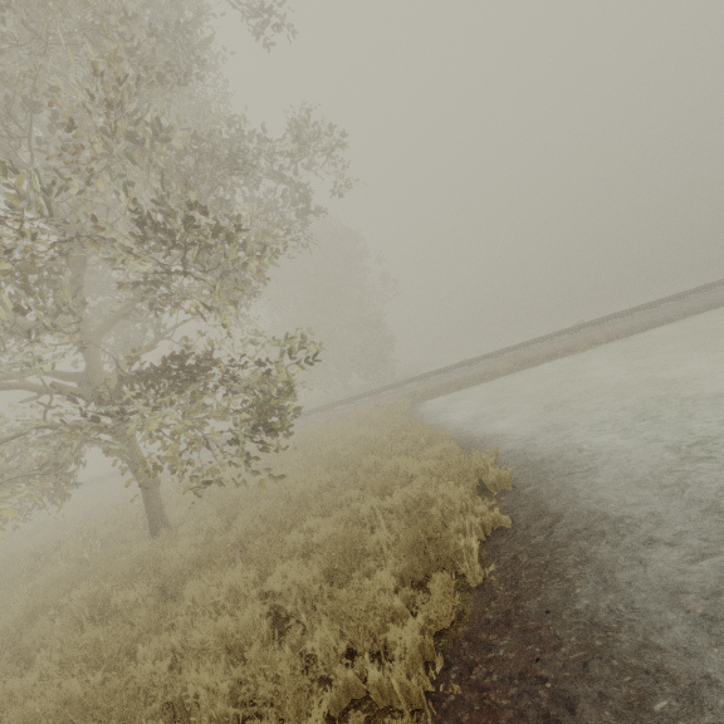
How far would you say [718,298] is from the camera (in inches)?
796

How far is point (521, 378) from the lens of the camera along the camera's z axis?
61.0 ft

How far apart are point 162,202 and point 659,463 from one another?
318 inches

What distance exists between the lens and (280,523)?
7.26 m

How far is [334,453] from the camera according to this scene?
11.4 meters

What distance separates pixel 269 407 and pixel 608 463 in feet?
18.6

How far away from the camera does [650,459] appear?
6.53 m

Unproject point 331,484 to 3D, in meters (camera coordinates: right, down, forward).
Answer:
(-0.66, 2.51, 8.38)

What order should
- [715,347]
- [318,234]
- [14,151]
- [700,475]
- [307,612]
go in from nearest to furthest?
[307,612] → [700,475] → [14,151] → [715,347] → [318,234]

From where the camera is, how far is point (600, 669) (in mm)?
3258

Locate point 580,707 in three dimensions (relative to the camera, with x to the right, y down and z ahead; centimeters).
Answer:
(154, 244, 302)

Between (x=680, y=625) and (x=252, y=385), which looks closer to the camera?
(x=680, y=625)

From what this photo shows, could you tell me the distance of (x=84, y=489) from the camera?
22728 mm

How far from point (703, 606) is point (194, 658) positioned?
15.7 ft

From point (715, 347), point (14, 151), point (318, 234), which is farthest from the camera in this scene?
point (318, 234)

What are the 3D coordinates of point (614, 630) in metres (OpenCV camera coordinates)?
(2.12, 2.25, 3.57)

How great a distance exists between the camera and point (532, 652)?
11.7ft

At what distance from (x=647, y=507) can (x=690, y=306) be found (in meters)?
20.2

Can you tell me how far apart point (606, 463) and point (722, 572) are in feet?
10.1

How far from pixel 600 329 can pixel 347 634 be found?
69.9 feet

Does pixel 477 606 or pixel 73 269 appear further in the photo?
pixel 73 269

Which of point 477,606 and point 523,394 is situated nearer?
point 477,606
